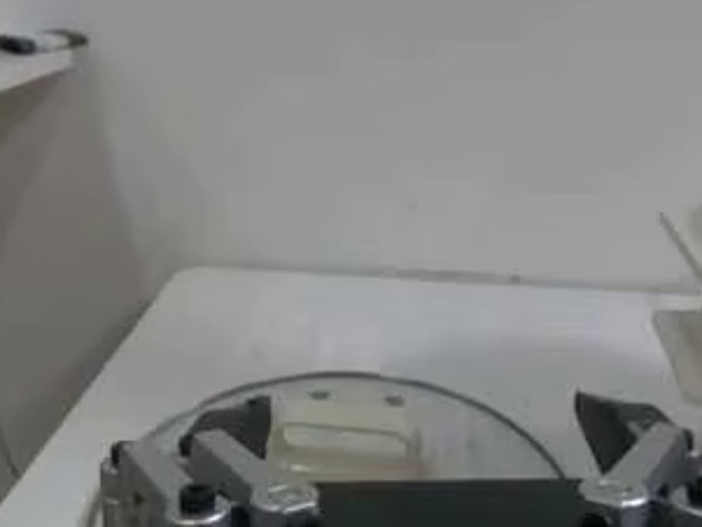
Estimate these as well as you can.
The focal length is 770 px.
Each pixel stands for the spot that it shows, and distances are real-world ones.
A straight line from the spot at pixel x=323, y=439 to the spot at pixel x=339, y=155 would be 36.1 cm long.
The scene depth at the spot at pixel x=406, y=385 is 57.2 cm.
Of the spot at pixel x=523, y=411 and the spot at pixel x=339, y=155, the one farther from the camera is the spot at pixel x=339, y=155.
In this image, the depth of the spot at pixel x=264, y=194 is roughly 75.3 cm.
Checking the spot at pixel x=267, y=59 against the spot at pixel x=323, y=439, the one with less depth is the spot at pixel x=323, y=439.
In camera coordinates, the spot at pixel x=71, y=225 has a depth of 79.1 cm.
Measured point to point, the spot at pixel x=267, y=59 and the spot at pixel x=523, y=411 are 38.6 cm apart.
